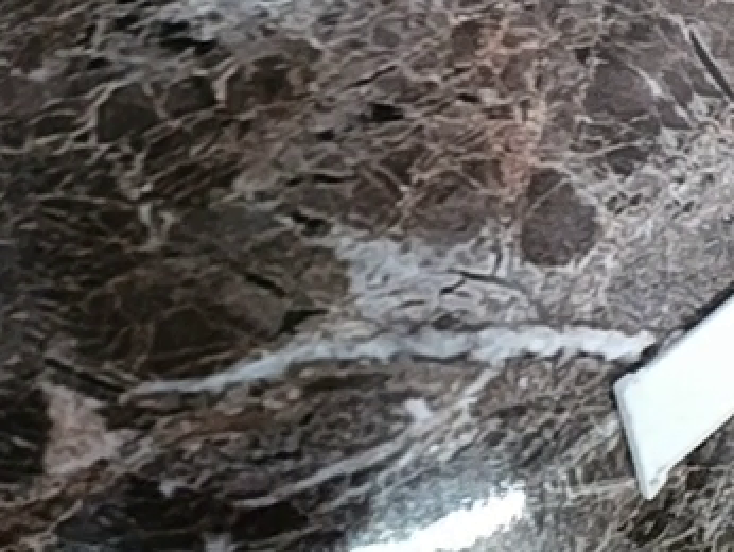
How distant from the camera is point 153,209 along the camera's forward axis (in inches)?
3.97

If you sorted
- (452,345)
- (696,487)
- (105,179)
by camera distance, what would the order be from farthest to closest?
(696,487)
(452,345)
(105,179)

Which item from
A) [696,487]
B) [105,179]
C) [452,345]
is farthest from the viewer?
[696,487]

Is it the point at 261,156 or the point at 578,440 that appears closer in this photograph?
the point at 261,156

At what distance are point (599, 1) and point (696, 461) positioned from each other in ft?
0.305

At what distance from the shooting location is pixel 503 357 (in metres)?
0.122

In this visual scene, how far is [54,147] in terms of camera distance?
95mm

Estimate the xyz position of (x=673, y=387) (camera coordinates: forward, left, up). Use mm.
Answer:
(132, -60, -21)

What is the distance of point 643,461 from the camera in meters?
0.131

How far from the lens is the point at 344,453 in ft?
0.377

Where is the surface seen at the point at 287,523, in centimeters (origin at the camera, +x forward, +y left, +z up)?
(11.3, 1.2, -4.0)

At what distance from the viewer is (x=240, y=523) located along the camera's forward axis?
111 millimetres

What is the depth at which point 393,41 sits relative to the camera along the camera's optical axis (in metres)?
0.109

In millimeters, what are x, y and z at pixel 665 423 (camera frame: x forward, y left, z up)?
(133, -59, -28)

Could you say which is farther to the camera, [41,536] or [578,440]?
[578,440]

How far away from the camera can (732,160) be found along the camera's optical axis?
0.442ft

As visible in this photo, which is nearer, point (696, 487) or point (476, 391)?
point (476, 391)

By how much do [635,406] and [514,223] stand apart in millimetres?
42

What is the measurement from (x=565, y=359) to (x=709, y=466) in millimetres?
50

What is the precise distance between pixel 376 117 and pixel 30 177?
0.052 metres

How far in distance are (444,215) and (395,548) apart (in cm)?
5.7

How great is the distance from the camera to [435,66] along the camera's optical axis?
112mm

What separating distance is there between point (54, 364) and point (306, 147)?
4.9 cm
